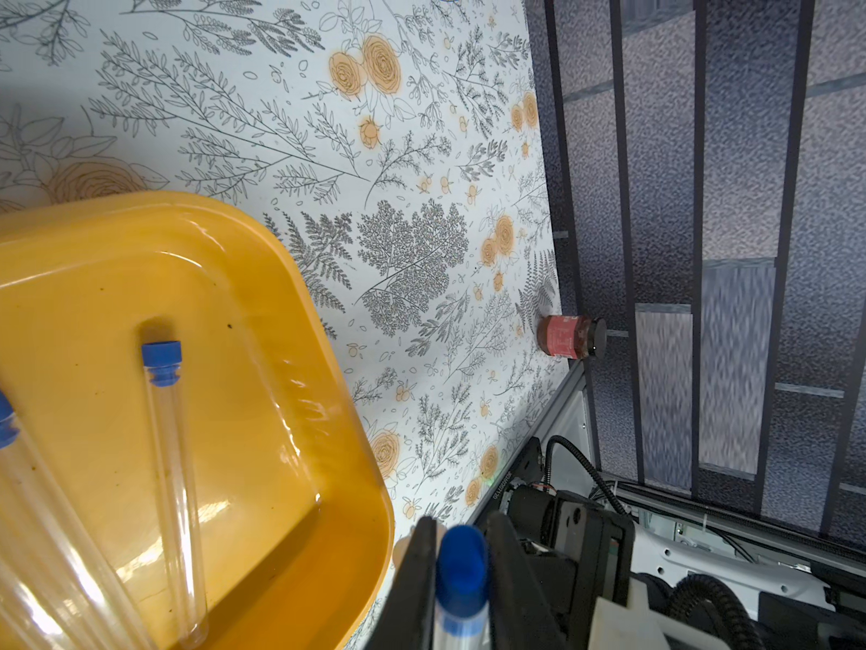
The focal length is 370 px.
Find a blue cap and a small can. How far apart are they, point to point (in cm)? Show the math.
Blue cap: at (460, 587), depth ≈ 7.9 cm
Small can: at (572, 337), depth ≈ 49.3 cm
Difference in the image plane ≈ 15.9 cm
Depth difference = 49.3 - 7.9 = 41.4 cm
Distance = √(difference in the image plane² + depth difference²) = √(15.9² + 41.4²) = 44.3 cm
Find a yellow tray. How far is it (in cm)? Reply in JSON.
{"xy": [64, 283], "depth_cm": 16.3}
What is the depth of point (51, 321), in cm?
16.0
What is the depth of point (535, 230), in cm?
51.5
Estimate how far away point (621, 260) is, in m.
0.58
